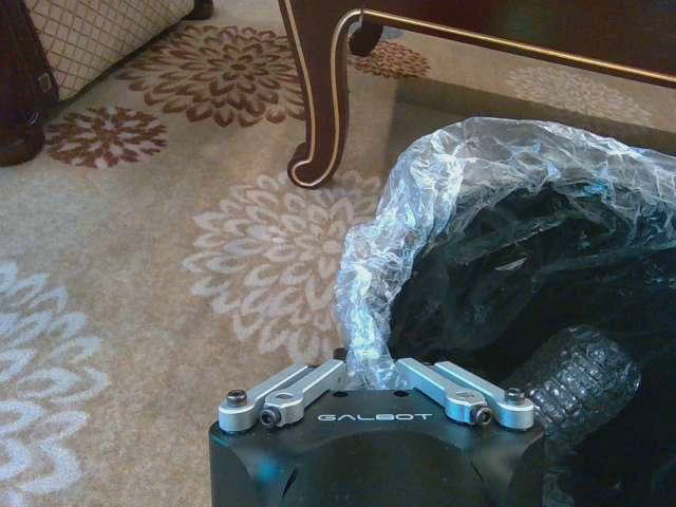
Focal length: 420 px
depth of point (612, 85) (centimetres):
146.6
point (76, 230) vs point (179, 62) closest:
point (76, 230)
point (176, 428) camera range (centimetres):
47.5
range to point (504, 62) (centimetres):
145.9
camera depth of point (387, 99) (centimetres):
111.7
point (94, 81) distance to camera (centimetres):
95.1
